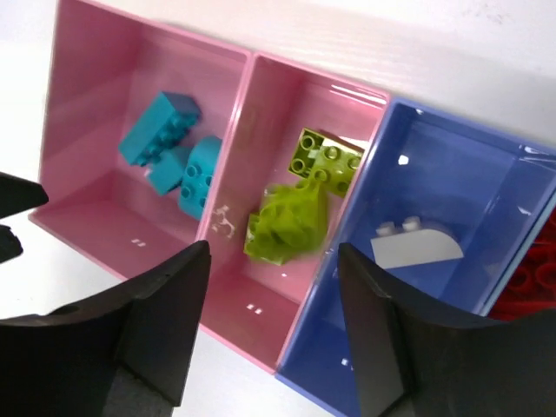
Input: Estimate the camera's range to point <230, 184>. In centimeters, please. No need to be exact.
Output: 21 centimeters.
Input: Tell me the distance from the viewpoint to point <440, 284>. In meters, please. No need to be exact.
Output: 0.22 meters.
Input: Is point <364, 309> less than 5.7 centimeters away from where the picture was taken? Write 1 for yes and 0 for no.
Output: 0
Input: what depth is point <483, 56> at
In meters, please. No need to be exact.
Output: 0.20 meters.
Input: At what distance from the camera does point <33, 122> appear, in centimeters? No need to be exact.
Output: 35 centimeters.
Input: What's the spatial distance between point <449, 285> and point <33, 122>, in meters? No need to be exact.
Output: 0.41 meters.
